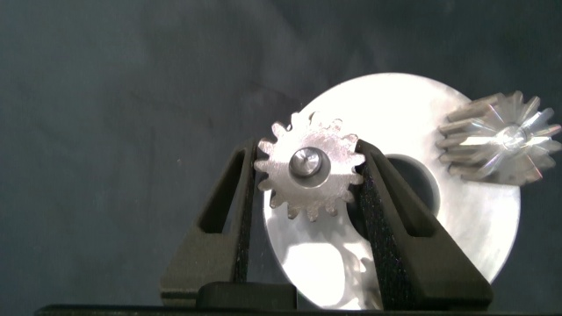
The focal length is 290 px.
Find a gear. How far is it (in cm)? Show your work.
Location: (311, 162)
Edge pixels: (255, 161), (353, 170)
Size in the image = sqrt((353 - 255)**2 + (170 - 161)**2) = 98 px
Actual size ~ 3.7 cm
Distance from the camera = focal length * actual size / size in the image = 290 * 3.7 / 98 = 10.9 cm
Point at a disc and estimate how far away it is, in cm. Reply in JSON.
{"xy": [391, 106], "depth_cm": 15.1}
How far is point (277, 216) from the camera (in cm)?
15.2
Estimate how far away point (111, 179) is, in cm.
15.8
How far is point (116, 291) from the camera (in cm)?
15.7
